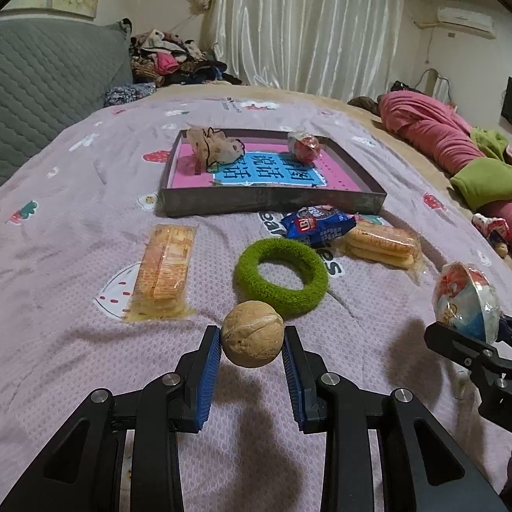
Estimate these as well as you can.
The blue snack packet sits 0.228 m from the camera.
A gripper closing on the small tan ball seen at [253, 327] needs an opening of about 0.029 m.
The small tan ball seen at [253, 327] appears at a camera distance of 0.106 m.
